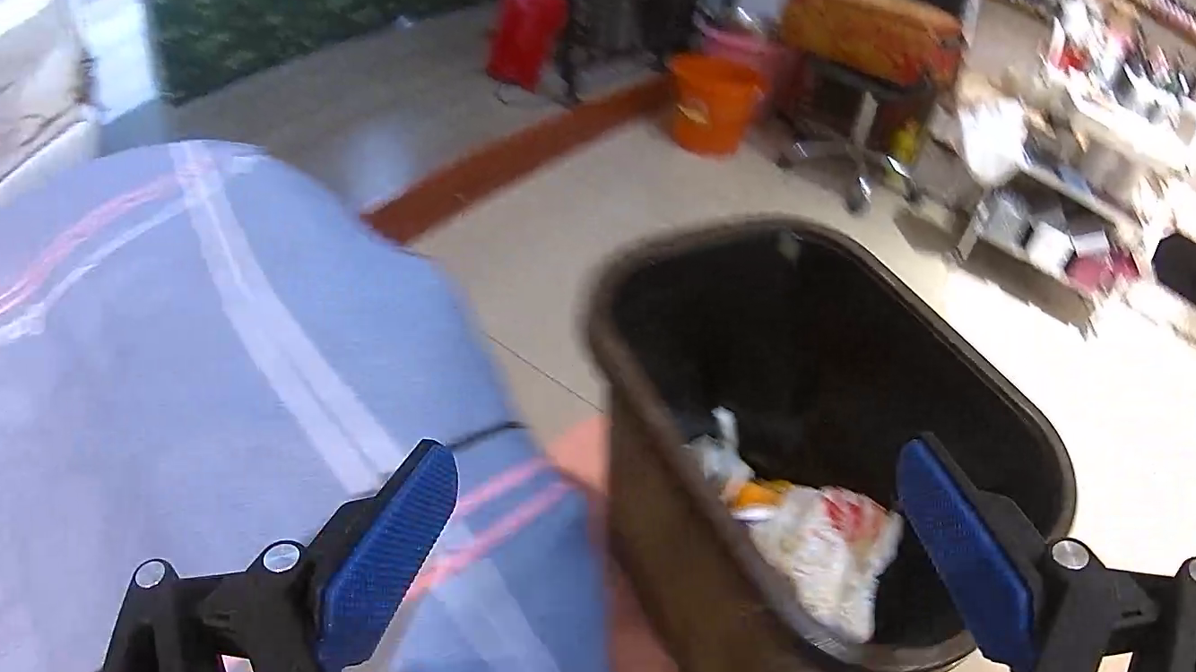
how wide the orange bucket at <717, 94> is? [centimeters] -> 25
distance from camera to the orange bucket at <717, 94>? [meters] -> 1.60
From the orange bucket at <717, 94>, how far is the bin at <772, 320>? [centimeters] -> 132
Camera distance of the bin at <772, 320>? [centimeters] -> 44
